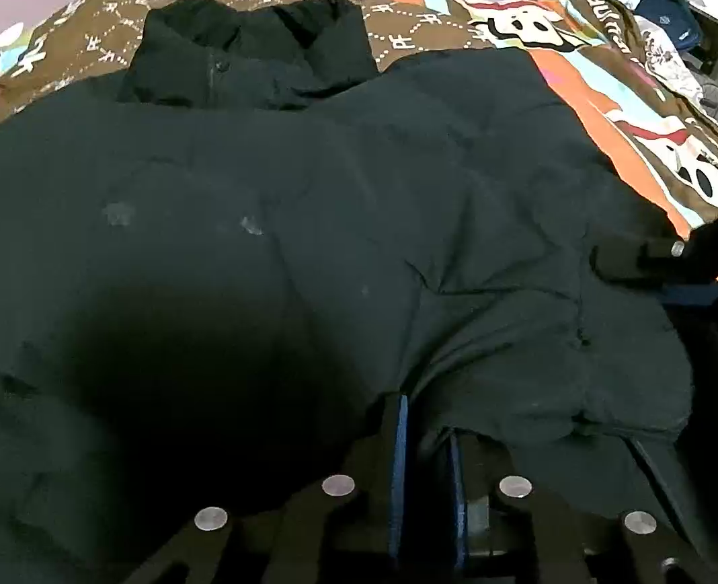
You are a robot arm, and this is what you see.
How far are the large black padded jacket seen at x=259, y=223 and the point at x=427, y=365 from each other? Round it.
9 centimeters
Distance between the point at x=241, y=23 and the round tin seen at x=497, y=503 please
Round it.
No round tin in view
